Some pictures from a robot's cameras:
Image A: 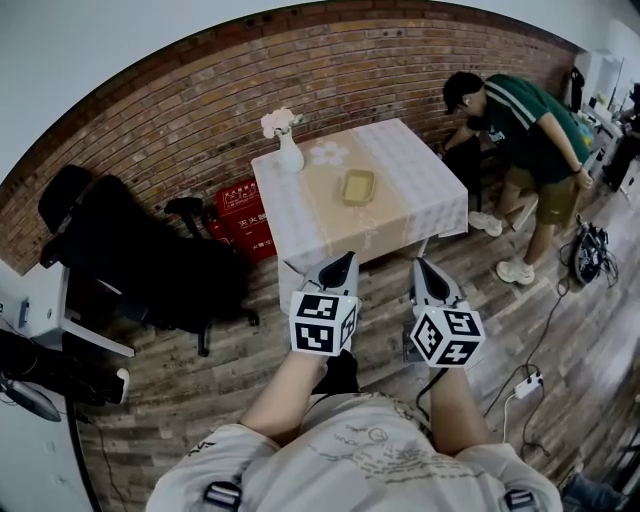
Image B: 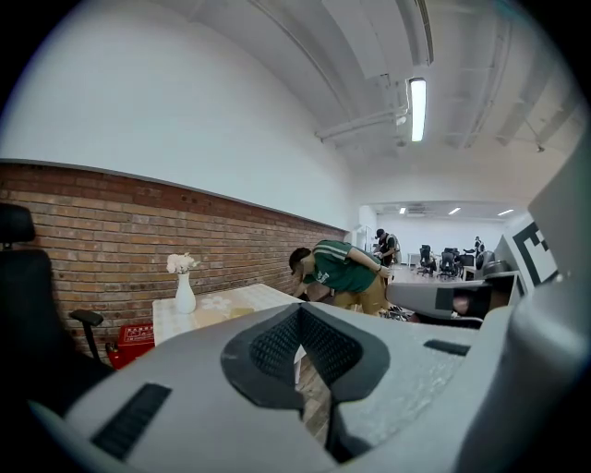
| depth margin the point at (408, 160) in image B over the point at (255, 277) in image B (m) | 1.19 |
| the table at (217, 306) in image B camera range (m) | 0.68 |
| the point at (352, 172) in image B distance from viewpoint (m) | 3.37 |
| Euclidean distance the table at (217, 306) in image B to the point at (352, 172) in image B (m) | 3.92 |
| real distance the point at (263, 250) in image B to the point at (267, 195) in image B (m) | 0.55 |
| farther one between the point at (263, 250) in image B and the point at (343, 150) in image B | point at (343, 150) in image B |
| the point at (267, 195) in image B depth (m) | 1.23 |
